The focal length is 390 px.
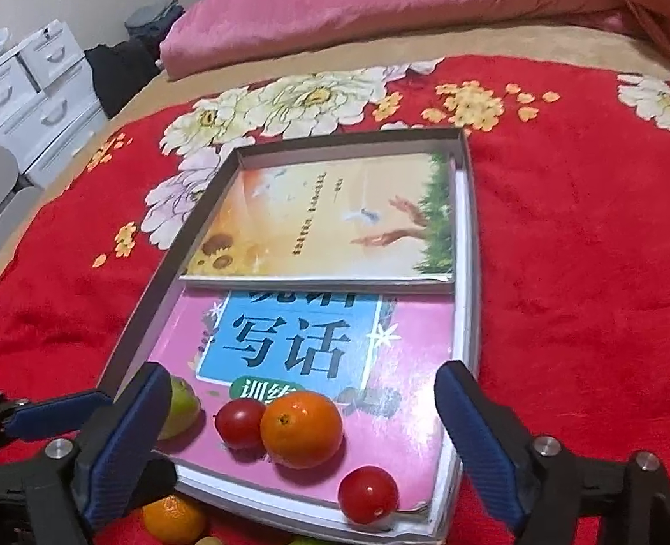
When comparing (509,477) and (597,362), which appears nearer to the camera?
(509,477)

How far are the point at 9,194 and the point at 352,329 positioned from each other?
4.418 ft

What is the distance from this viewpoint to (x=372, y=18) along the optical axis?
0.553 meters

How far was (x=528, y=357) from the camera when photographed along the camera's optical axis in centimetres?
19.8

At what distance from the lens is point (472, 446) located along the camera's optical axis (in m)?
0.089

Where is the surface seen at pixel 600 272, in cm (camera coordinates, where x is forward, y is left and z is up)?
(21.1, -17.3, -0.1)

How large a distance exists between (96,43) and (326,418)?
2.318 meters

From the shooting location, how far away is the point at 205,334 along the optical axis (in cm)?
27.0

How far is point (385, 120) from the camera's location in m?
0.378

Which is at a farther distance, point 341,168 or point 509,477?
point 341,168

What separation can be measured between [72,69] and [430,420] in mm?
1697

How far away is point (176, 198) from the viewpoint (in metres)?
0.388

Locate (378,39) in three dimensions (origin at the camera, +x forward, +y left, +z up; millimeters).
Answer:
(570, -80, 386)

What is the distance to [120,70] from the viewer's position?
4.298ft

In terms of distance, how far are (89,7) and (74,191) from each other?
75.11 inches

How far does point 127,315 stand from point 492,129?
36.8cm

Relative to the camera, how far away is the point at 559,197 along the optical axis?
0.838ft

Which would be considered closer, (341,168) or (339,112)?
(341,168)

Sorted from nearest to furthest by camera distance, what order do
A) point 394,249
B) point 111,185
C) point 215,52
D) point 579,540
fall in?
1. point 579,540
2. point 394,249
3. point 111,185
4. point 215,52

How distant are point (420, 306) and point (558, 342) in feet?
0.295

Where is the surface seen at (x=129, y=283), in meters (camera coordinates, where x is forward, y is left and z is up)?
(0.317, 0.184, -0.011)

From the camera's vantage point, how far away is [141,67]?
1.380 metres

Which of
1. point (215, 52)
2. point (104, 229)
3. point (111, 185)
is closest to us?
point (104, 229)
